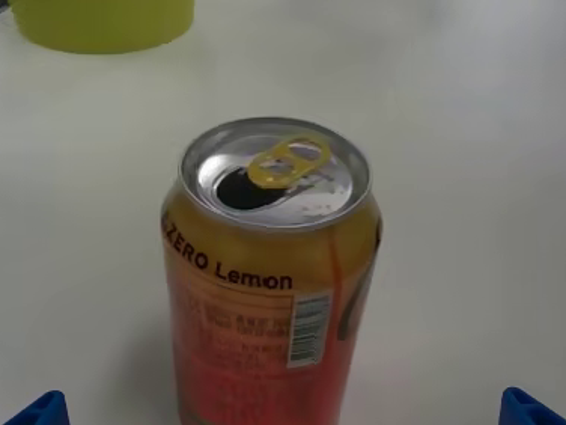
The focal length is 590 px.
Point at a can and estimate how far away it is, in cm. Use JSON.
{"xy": [268, 256], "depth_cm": 15.7}
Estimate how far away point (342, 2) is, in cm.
64.3
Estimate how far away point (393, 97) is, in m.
0.482
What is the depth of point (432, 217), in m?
0.366
